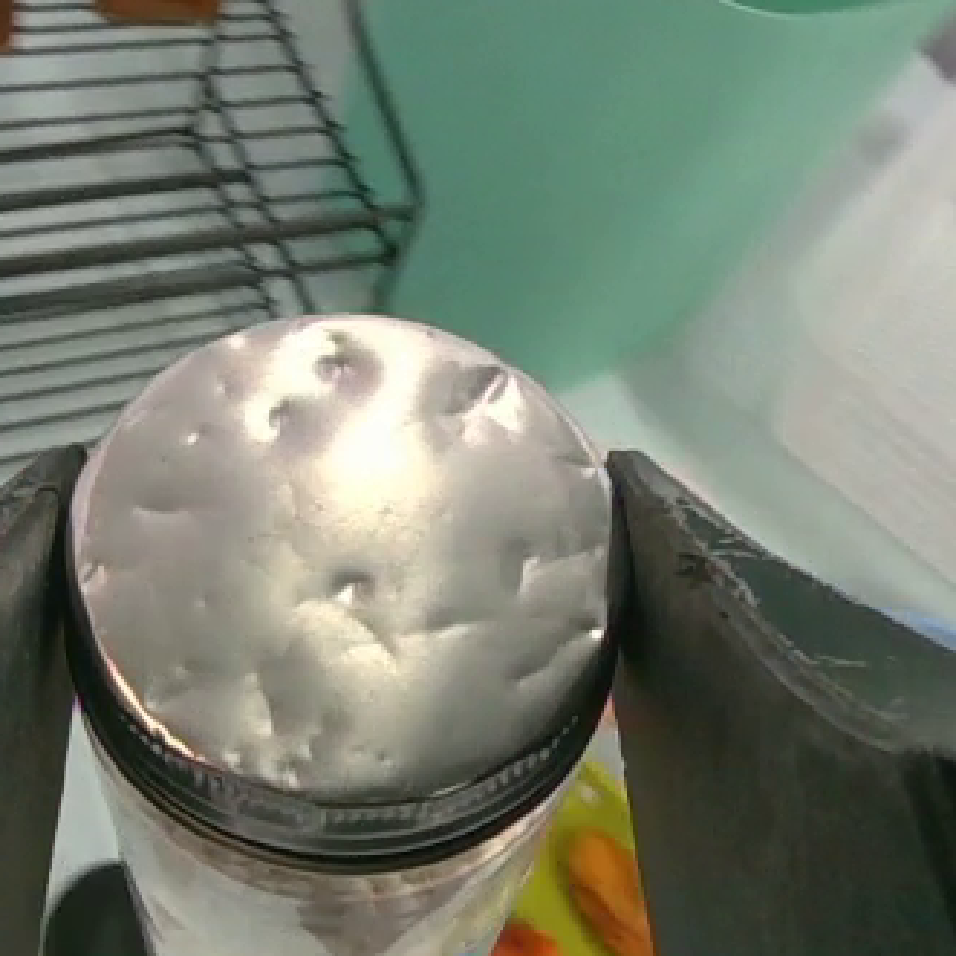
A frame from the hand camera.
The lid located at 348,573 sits 121 millimetres from the camera.
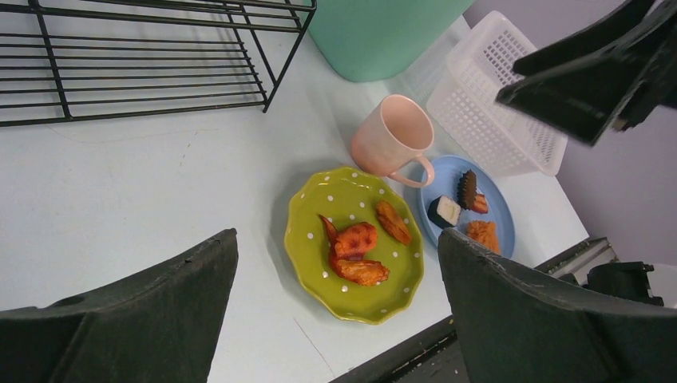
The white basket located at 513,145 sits 553 millimetres from the camera.
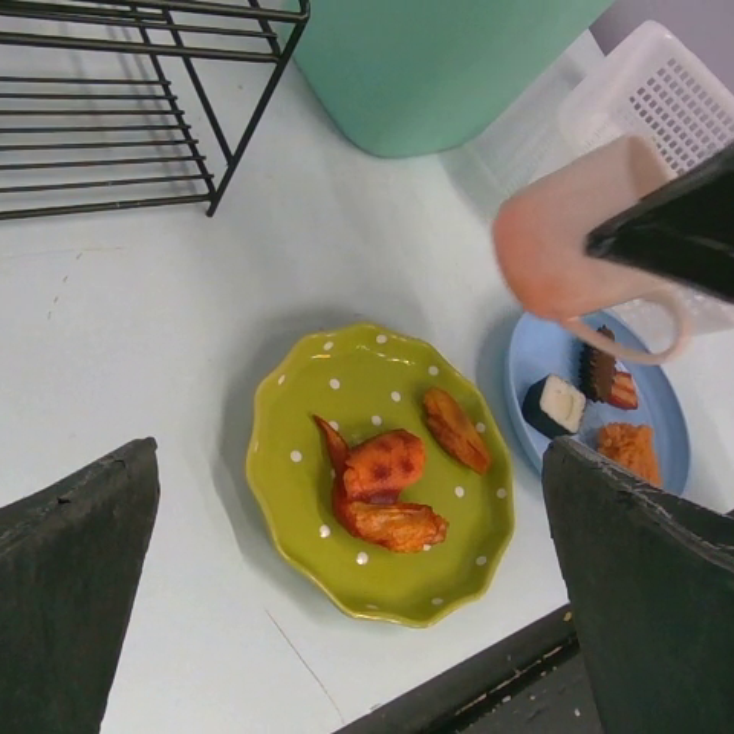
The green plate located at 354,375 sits 450 millimetres from the camera.
